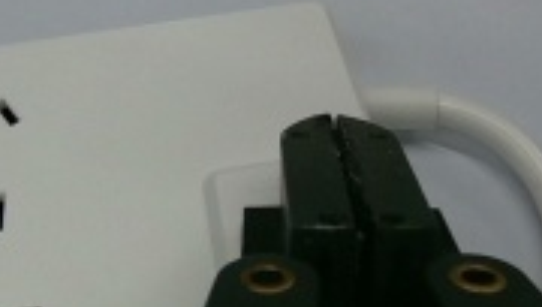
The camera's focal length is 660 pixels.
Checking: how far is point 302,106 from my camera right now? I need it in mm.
124 mm
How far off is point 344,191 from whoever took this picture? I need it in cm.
9 cm
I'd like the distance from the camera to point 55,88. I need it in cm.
13 cm
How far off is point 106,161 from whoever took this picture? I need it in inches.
5 in
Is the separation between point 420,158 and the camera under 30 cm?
yes
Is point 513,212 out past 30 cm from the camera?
no
